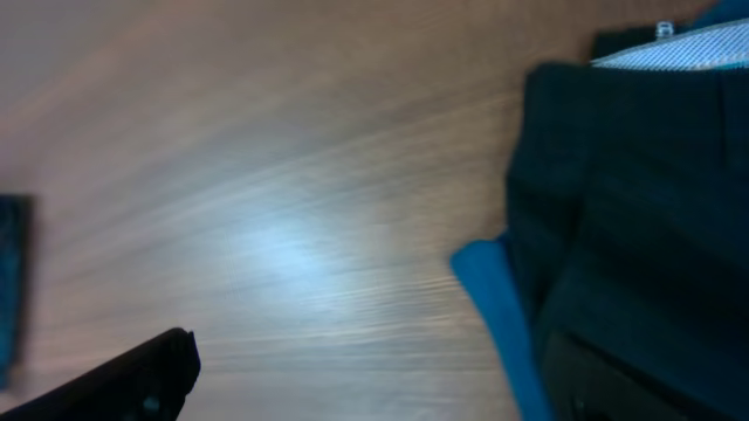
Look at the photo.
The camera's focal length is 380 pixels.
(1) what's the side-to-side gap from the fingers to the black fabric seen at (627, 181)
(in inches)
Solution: Should be 5.3 in to the right.
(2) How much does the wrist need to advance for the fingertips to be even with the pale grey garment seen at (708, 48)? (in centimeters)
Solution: I'd say 13.1 cm.
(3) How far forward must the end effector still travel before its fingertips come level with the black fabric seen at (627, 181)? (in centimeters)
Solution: Around 11.4 cm to go.
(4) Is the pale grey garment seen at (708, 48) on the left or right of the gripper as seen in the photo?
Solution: Right, judging by the image.
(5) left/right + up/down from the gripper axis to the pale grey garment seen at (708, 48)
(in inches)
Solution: It's 6.5 in to the right and 2.6 in up.
